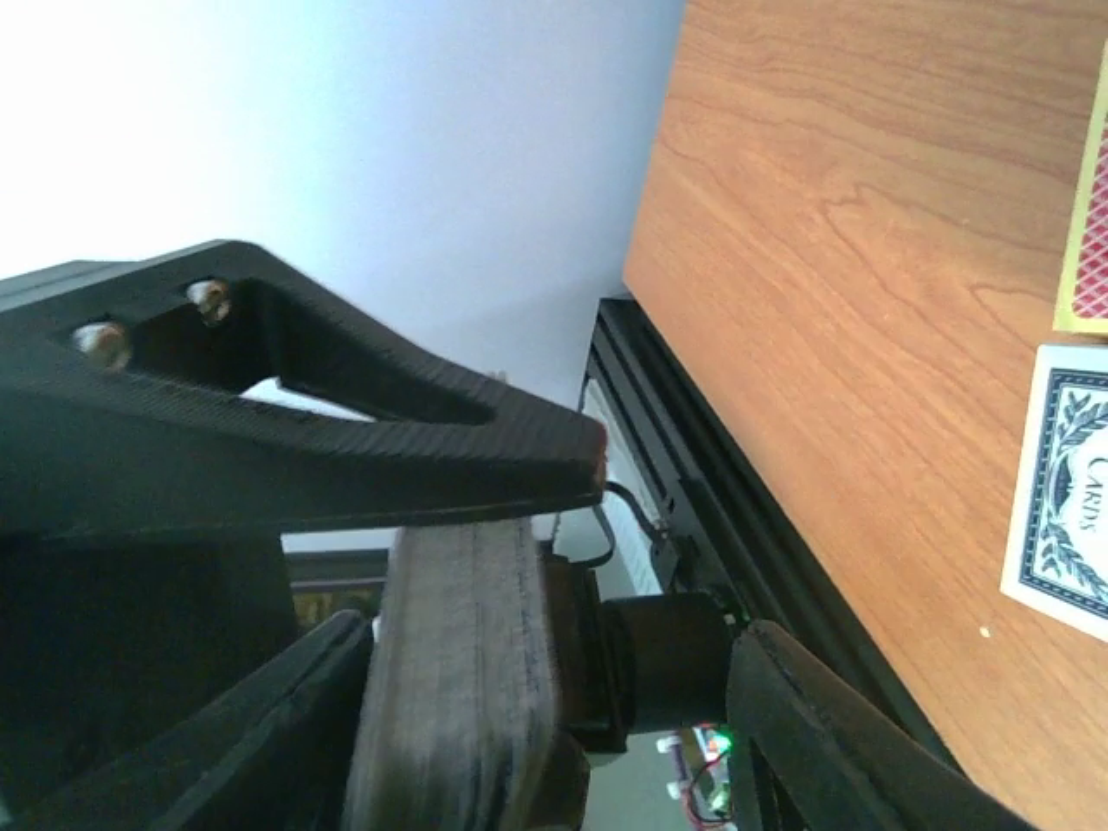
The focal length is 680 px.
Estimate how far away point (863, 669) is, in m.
0.26
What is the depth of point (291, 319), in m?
0.11
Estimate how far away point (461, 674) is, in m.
0.06
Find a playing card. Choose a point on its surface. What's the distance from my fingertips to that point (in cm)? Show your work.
Where the fingertips would meet: at (562, 654), depth ~ 9.5 cm
Playing card: at (1056, 563), depth ~ 15.7 cm
Forward = object depth - fingertip depth = 15.7 - 9.5 = 6.2 cm
Right of the fingertips ~ 11.7 cm
Down from the fingertips ~ 0.1 cm
Distance = sqrt(forward**2 + right**2 + down**2) = sqrt(6.2**2 + 11.7**2 + 0.1**2) = 13.2 cm
